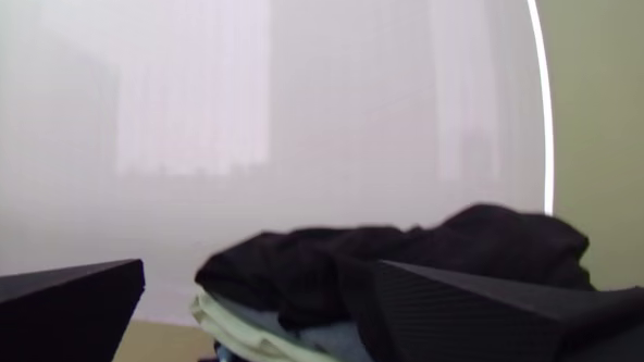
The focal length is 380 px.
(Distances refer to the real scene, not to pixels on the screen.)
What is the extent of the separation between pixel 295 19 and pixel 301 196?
1.113 feet

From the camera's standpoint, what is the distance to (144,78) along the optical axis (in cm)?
64.9

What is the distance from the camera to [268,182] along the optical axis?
0.670m

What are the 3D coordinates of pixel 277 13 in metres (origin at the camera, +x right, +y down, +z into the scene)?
(-0.077, -0.324, 0.670)

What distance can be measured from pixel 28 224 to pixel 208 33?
572mm

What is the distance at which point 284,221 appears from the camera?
673mm

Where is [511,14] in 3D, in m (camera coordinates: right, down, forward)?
(0.447, -0.368, 0.713)

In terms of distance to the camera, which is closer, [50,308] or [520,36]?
[50,308]

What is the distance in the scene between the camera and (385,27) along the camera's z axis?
0.688m

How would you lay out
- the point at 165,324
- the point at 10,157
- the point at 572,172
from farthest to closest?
the point at 572,172
the point at 10,157
the point at 165,324

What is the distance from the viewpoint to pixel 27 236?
627mm

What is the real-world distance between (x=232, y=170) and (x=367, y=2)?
42.4 cm

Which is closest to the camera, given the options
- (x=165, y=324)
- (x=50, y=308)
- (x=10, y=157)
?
(x=50, y=308)

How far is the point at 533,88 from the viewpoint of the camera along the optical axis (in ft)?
2.348

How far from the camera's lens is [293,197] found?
674 mm

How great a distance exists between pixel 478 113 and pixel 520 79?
5.73 inches

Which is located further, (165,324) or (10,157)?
(10,157)

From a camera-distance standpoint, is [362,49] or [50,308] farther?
[362,49]

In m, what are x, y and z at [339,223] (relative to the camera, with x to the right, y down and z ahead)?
(0.033, 0.077, 0.680)

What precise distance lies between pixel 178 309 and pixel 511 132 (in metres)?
0.759

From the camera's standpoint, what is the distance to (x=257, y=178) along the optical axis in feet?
2.195

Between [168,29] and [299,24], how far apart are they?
0.857 feet

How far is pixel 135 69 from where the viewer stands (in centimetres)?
64.7
